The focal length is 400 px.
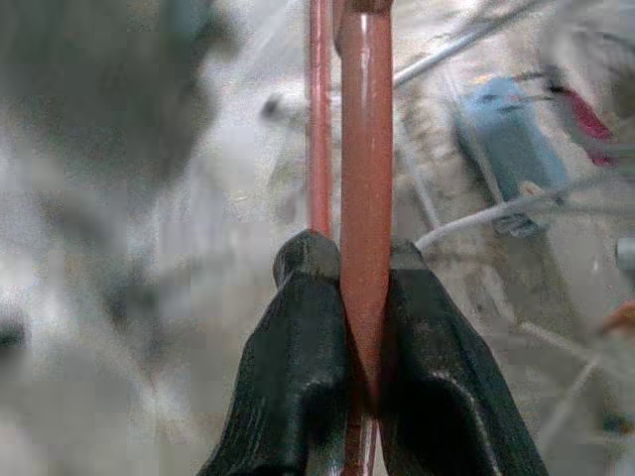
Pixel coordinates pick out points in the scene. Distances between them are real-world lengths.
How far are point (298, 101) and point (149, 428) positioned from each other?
0.72 metres

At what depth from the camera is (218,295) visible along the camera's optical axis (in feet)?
2.59

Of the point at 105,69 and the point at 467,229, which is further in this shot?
the point at 467,229

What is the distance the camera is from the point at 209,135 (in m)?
0.82

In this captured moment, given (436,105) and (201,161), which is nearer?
(201,161)

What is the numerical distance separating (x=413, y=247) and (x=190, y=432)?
80.0 cm

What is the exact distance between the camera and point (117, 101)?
2.643 ft

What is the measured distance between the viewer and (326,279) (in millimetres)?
73

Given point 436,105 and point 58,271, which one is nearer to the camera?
point 58,271

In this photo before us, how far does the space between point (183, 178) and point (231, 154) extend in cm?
11.1

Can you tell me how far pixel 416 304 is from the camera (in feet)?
0.21

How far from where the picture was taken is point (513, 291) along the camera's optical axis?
112.4 centimetres

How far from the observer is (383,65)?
68 mm

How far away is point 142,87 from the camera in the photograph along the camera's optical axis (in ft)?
2.68

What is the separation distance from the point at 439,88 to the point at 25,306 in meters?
1.04

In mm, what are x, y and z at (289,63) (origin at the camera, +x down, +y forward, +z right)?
(-381, 906, -64)

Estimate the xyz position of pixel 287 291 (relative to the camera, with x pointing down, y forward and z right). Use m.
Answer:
(0.010, 0.070, -0.005)
